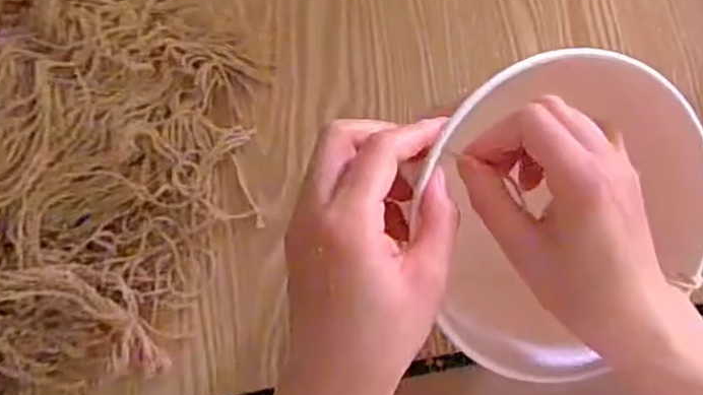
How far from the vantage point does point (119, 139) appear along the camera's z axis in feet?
1.712

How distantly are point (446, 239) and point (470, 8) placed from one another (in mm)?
267

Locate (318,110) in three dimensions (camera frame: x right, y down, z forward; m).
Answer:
(-0.022, -0.064, 0.534)

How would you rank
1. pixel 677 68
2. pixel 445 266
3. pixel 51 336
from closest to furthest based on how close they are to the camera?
pixel 445 266
pixel 677 68
pixel 51 336

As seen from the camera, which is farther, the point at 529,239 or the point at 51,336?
the point at 51,336

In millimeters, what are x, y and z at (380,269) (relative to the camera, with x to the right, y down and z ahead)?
(13, 29, 300)

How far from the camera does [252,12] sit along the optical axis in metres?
0.558

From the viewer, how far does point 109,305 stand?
52.4 cm

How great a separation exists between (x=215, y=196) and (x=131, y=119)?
0.074 meters

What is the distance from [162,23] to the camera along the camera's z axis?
1.808ft

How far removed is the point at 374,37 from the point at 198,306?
22.6 centimetres

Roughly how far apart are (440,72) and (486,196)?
0.211 meters

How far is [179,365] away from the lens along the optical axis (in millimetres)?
523

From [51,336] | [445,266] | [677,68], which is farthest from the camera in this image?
[51,336]

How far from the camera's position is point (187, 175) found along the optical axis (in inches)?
20.90

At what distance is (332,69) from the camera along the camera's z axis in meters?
0.539

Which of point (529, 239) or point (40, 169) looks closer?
point (529, 239)

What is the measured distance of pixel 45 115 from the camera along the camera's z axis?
511mm

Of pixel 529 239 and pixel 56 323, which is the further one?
pixel 56 323

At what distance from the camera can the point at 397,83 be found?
0.524 meters

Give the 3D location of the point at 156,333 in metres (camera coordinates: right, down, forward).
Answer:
(-0.123, 0.089, 0.524)

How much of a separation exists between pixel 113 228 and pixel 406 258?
0.282m

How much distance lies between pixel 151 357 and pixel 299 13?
26.1 cm
